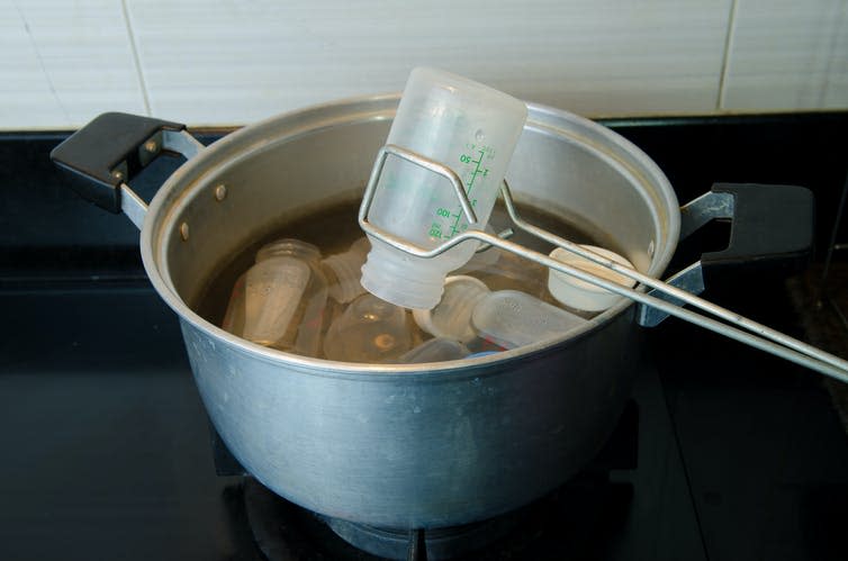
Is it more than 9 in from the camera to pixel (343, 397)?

Yes

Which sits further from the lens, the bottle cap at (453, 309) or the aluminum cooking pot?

The bottle cap

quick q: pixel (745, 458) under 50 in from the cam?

Yes

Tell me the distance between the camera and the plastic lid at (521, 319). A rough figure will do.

27 in

